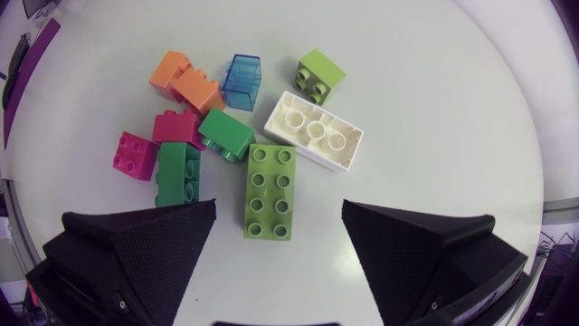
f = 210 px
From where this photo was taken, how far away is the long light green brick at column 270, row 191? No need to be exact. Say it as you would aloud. One hundred twenty-nine millimetres
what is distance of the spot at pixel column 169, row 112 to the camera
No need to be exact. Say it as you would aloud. One hundred twenty-eight millimetres
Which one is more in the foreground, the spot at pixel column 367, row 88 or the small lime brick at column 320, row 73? The small lime brick at column 320, row 73
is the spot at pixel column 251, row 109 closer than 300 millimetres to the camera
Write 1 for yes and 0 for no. 1
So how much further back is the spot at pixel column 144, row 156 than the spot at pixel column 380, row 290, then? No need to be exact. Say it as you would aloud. Sixty-three millimetres
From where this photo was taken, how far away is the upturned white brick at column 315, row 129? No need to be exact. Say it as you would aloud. One hundred forty-two millimetres
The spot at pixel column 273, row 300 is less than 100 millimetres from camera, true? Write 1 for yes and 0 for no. 0
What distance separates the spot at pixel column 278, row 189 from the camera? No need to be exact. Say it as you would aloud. One hundred twenty-nine millimetres
